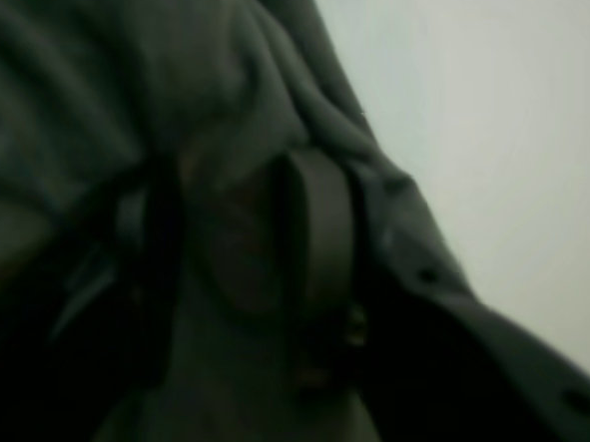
What's the depth to point (x=13, y=99)? [centimeters] Just the number.

10.7

What's the depth to point (x=402, y=251)? [centimeters] Just the number.

8.8

What's the depth to point (x=79, y=140)? [centimeters] Just the number.

10.8

What's the depth to point (x=495, y=352)? [centimeters] Just the number.

6.8

